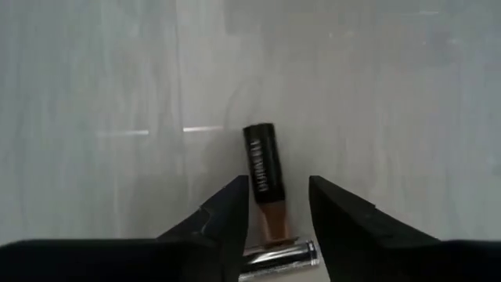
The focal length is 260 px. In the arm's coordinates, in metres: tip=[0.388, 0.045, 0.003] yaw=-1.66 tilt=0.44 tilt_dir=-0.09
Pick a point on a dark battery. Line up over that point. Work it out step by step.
Dark battery: at (264, 160)
Going straight down, the gripper lands at: (277, 185)
Offset right in the image: about -0.005 m
Offset up in the image: about 0.012 m
Image right, in the arm's axes = (cos(yaw), sin(yaw)) = (cos(-1.66), sin(-1.66)) = (-0.089, -0.996)
Image up, in the arm's axes = (-sin(yaw), cos(yaw)) = (0.996, -0.089)
Move = offset right * image right + offset up * image up = -0.005 * (-0.089, -0.996) + 0.012 * (0.996, -0.089) = (0.012, 0.004) m
Goal = tip + move = (0.388, 0.045) + (0.012, 0.004) = (0.400, 0.049) m
Length of the move = sqrt(0.012^2 + 0.004^2) = 0.013 m
Lined up before the move (within 0.02 m)? 0.013 < 0.02, so yes
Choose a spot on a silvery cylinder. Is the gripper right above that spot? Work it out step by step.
Silvery cylinder: at (279, 254)
Going straight down, the gripper lands at: (277, 185)
Offset right in the image: about 0.001 m
Offset up in the image: about -0.028 m
Image right, in the arm's axes = (cos(yaw), sin(yaw)) = (cos(-1.66), sin(-1.66)) = (-0.089, -0.996)
Image up, in the arm's axes = (-sin(yaw), cos(yaw)) = (0.996, -0.089)
Move = offset right * image right + offset up * image up = 0.001 * (-0.089, -0.996) + (-0.028) * (0.996, -0.089) = (-0.028, 0.001) m
Goal = tip + move = (0.388, 0.045) + (-0.028, 0.001) = (0.360, 0.046) m
Length of the move = sqrt((-0.028)^2 + 0.001^2) = 0.028 m
Lined up (within 0.02 m)? 0.028 >= 0.02, so no
